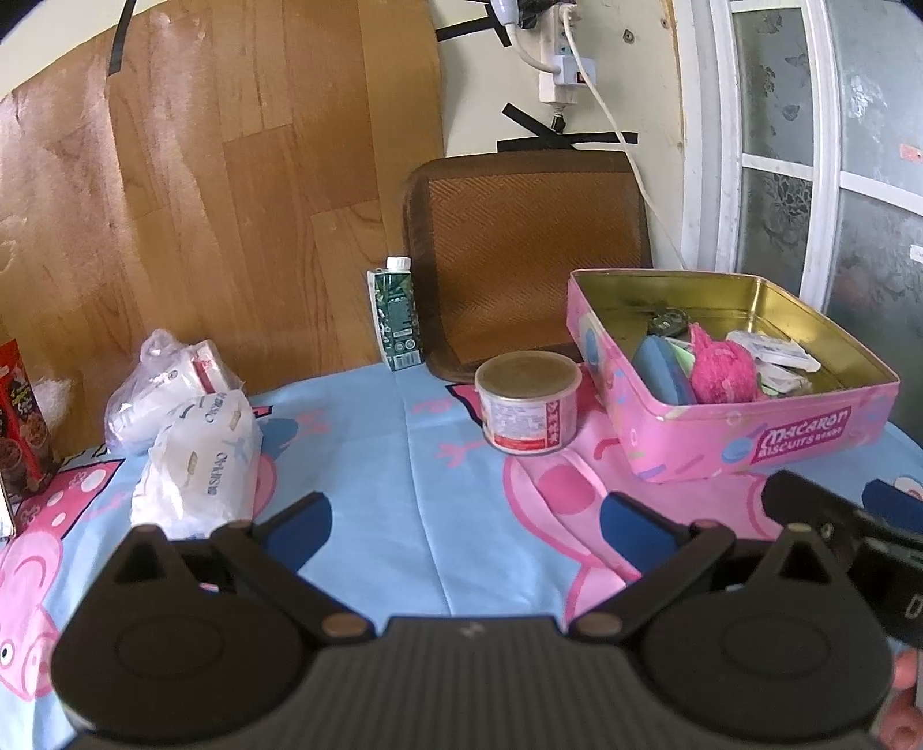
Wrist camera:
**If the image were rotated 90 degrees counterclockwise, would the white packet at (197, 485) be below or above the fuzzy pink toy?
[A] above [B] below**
B

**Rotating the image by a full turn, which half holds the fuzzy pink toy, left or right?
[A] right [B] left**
A

